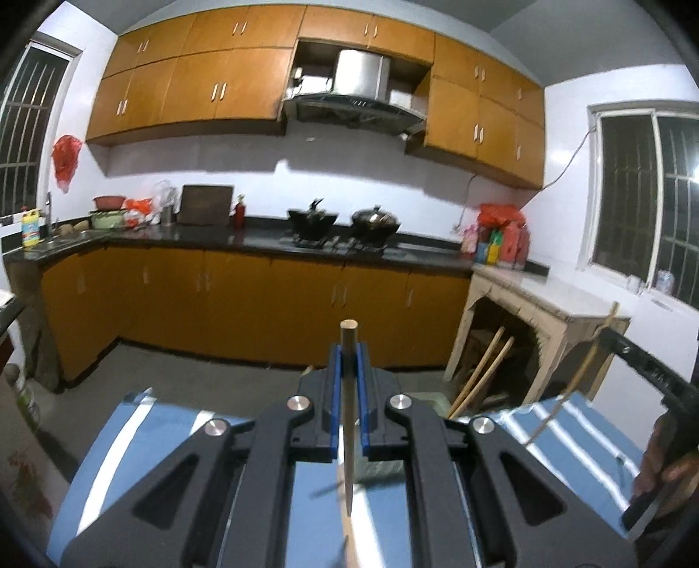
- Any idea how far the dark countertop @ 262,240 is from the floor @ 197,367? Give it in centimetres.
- 88.2 cm
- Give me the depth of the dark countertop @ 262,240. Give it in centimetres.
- 146.5 cm
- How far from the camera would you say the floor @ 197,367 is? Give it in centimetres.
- 140.7 cm
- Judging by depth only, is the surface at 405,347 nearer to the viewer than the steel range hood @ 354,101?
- no
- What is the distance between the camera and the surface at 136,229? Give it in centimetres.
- 139.3 cm
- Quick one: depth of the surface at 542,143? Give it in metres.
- 1.563 m
